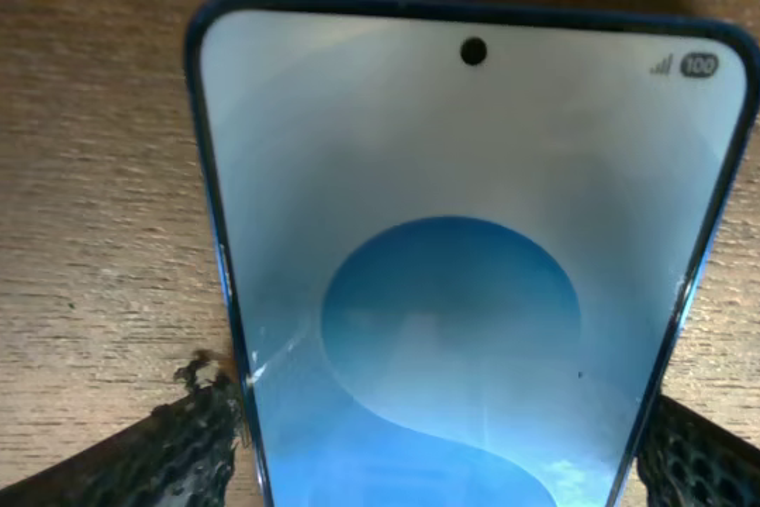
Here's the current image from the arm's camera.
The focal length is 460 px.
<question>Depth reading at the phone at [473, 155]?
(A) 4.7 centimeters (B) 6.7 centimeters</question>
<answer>B</answer>
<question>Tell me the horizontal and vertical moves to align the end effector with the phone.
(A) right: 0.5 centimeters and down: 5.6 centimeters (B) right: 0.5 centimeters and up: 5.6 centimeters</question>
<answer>B</answer>
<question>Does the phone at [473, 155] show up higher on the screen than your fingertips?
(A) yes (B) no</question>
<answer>A</answer>
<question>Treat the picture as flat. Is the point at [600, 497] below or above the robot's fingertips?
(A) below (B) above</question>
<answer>A</answer>
